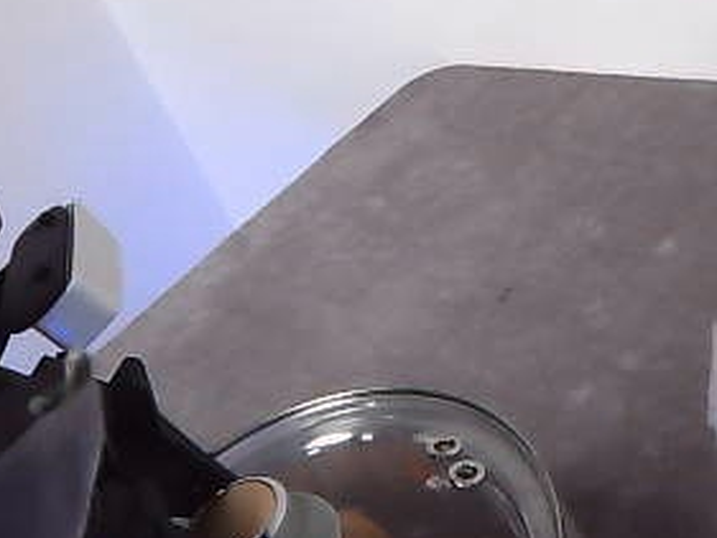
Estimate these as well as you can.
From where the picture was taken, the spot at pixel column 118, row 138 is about 1672 mm away.
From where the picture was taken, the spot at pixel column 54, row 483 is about 115 mm away.
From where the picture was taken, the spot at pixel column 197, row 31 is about 1489 mm away.
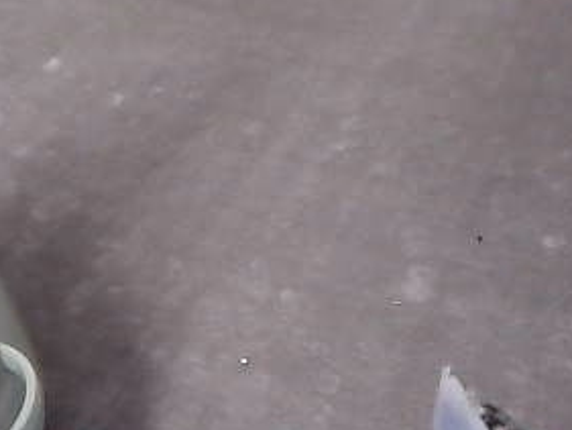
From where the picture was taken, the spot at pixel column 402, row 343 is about 520 mm away.
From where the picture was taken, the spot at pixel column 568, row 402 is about 489 mm away.
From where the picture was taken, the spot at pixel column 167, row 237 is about 586 mm away.
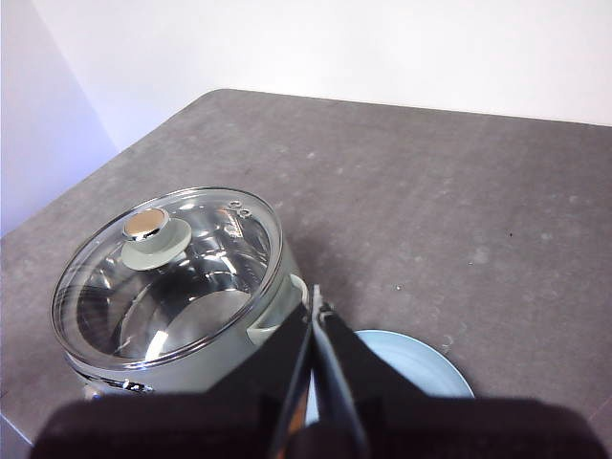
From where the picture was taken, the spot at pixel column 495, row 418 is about 55 mm away.
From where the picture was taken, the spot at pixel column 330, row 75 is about 901 mm away.
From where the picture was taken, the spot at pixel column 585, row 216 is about 553 mm away.
